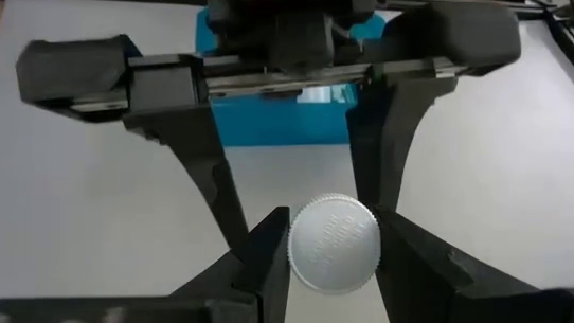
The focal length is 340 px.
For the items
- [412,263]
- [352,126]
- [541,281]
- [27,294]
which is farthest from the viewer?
[541,281]

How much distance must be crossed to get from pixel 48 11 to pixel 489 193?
0.500 meters

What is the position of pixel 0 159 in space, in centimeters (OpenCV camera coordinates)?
(-23.4, -0.2, 29.2)

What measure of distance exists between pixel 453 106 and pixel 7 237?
422 millimetres

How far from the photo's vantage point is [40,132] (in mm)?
309

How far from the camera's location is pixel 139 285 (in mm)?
250

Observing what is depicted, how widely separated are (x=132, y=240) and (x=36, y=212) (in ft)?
0.256

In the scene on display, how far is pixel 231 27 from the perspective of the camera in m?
0.124

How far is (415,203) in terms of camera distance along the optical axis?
0.307 meters

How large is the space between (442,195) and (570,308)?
0.985 feet

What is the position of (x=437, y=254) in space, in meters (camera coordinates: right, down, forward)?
(0.032, 0.020, 0.072)

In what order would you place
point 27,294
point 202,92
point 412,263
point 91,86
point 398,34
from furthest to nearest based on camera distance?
1. point 27,294
2. point 398,34
3. point 202,92
4. point 91,86
5. point 412,263

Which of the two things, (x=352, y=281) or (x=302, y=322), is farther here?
(x=302, y=322)

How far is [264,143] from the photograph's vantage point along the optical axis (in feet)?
1.042

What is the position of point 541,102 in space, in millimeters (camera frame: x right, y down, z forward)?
(303, -71, 394)

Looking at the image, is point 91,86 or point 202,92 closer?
point 91,86

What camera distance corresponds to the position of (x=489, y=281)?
6.0 centimetres

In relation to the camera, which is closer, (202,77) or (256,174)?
(202,77)

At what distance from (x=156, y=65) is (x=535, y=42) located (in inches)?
20.72

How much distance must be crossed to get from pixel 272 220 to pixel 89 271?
21.8cm

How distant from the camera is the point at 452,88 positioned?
13.1 centimetres

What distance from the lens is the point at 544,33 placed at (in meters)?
0.468

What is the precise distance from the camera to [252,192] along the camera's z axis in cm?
29.8
